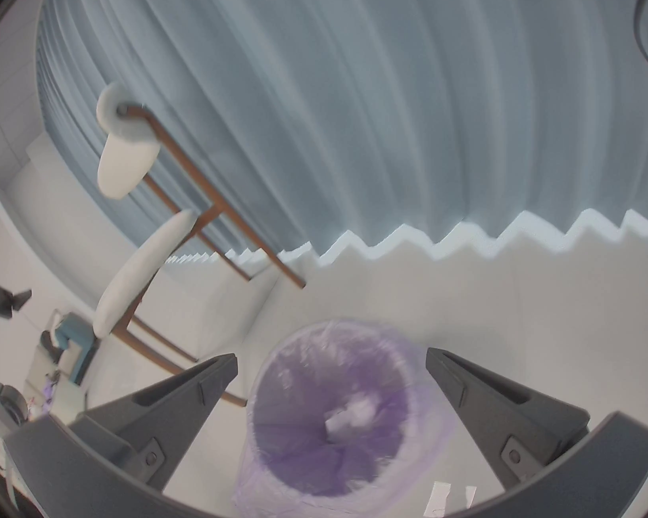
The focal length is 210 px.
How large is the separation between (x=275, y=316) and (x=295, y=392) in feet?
1.425

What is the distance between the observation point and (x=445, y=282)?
48.2 centimetres

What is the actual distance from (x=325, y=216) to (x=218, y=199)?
34.3cm

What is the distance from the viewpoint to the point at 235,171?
23.91 inches

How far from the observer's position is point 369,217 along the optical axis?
601mm

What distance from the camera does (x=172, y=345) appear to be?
638mm

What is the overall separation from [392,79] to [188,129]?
597mm

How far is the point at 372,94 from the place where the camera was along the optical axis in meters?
0.351

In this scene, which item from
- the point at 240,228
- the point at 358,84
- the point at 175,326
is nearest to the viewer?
the point at 358,84

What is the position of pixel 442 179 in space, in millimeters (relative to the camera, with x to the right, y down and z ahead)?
(280, -188, 422)

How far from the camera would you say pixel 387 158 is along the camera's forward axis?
0.484m

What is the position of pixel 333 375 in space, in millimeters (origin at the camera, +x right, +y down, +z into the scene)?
(13, 178, 291)

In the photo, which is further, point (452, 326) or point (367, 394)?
point (452, 326)

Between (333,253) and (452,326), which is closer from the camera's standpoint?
(452,326)

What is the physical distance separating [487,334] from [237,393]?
2.243 feet

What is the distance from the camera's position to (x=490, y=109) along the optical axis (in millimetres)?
249

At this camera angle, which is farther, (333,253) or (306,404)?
(333,253)

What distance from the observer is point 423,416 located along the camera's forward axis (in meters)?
0.150

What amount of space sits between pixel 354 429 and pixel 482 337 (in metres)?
0.322

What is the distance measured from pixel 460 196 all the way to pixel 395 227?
0.235m

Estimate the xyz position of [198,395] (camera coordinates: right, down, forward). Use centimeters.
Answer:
(-4.8, 5.1, 6.2)

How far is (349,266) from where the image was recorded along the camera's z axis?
0.688 m

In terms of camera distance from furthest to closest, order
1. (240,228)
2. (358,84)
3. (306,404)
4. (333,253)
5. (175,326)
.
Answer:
(175,326) > (333,253) > (240,228) > (358,84) > (306,404)
